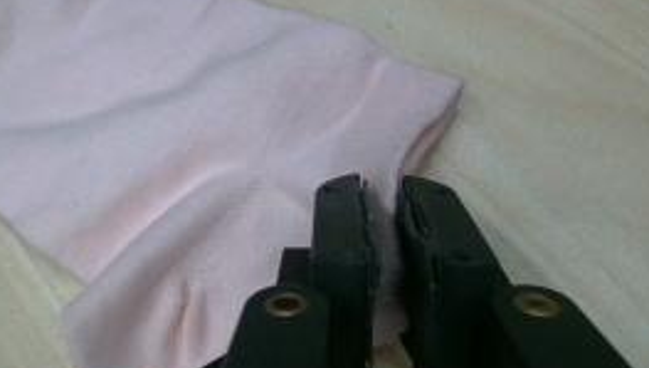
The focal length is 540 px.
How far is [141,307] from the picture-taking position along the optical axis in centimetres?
9.6

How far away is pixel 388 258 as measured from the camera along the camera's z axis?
3.60 inches

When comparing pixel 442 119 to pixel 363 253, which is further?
pixel 442 119

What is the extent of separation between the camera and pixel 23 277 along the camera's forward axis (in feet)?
0.407

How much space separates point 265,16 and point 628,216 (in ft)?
0.305

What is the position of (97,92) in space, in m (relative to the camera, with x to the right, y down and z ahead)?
(-0.052, -0.021, 0.124)

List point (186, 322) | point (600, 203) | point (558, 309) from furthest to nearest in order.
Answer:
point (600, 203), point (186, 322), point (558, 309)

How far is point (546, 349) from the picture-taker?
0.199ft

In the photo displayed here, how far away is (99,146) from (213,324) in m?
0.045

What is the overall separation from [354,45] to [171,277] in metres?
0.059

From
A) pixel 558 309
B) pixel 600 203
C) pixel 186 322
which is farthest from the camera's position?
pixel 600 203

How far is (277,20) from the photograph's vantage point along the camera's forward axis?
0.126 m

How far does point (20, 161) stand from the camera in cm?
11.5

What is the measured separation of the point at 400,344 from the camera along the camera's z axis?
91 mm

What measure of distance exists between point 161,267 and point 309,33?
57mm

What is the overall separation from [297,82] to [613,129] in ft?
0.239

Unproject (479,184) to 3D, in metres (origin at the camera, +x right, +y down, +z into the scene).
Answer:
(0.035, 0.000, 0.120)

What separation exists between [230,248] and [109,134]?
3.8 centimetres

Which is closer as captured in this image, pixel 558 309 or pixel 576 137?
pixel 558 309

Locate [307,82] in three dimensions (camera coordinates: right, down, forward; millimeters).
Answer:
(-3, -20, 109)

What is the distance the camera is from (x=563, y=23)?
0.132 meters

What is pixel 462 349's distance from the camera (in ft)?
0.246

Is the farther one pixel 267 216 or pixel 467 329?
pixel 267 216
